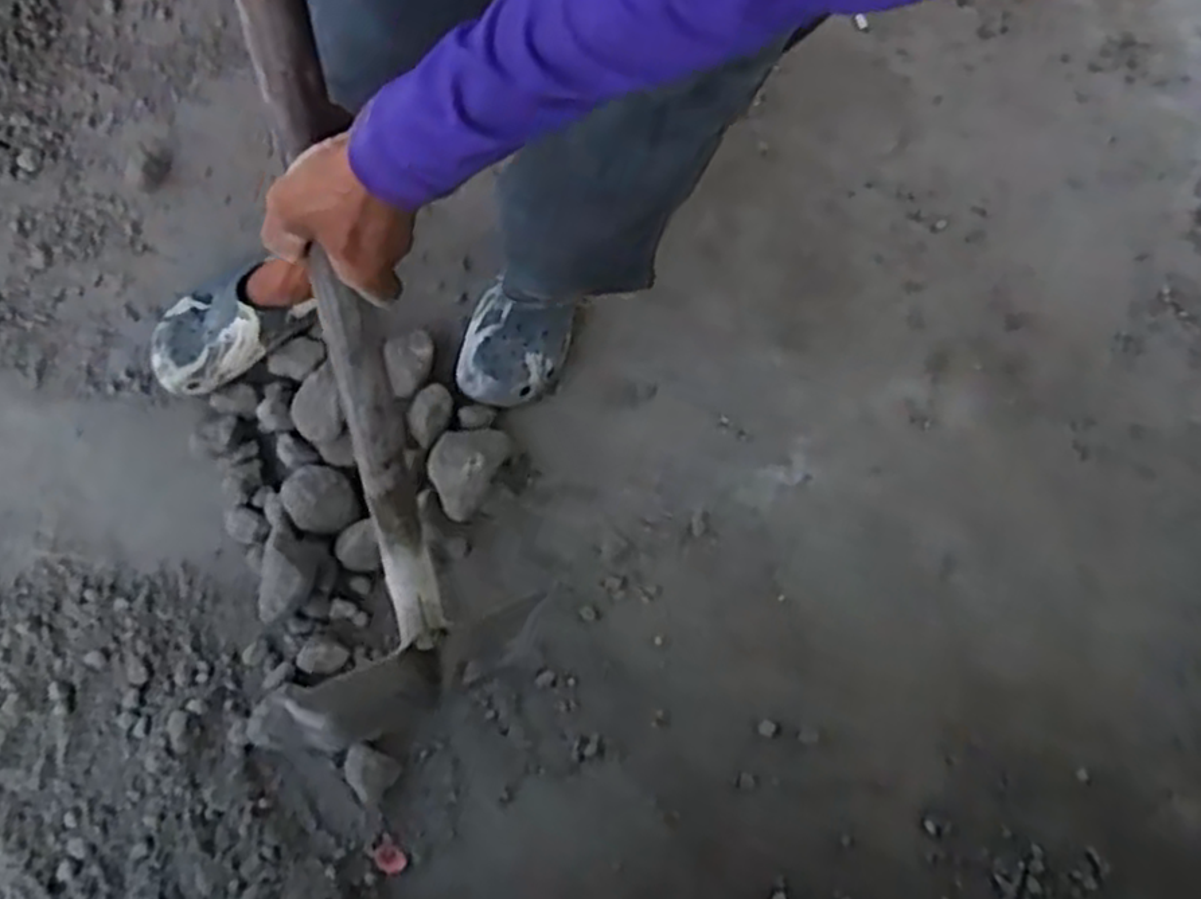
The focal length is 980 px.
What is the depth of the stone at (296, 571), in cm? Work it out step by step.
Edge pixels: (304, 538), (261, 624)
Real size ≈ 10.3 cm
Size in pixels = √((304 - 261)² + (624 - 538)²) = 96 px
Distance from the camera = focal length · real size / size in pixels = 980 · 10.3 / 96 = 105.1 cm
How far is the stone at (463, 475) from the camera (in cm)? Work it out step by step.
Edge pixels: (499, 430), (448, 519)
Real size ≈ 11.6 cm
Size in pixels = √((499 - 448)² + (519 - 430)²) = 103 px
Distance from the camera = focal length · real size / size in pixels = 980 · 11.6 / 103 = 110.4 cm
